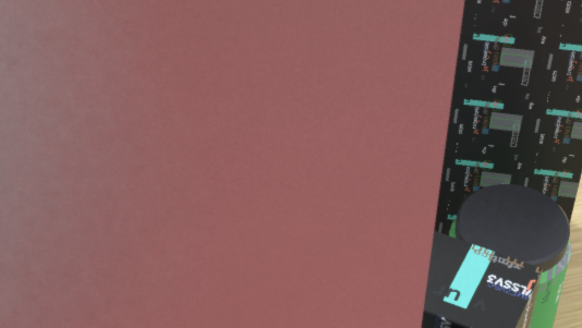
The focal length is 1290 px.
How far does point <444, 223> lie from the point of view of this shot in cm? Just the number.

101.2

Estimate how far from the lens point <479, 169> is. Answer in cm. Just the number.

96.7

Which is closer to where the photo was taken from, point <548, 244> or point <382, 68>?

point <382, 68>

How far are point <155, 197> and point <382, 68> from each other in cm? Just the number.

10.4

Depth reading at point <155, 197> in cm? Just the number.

51.8

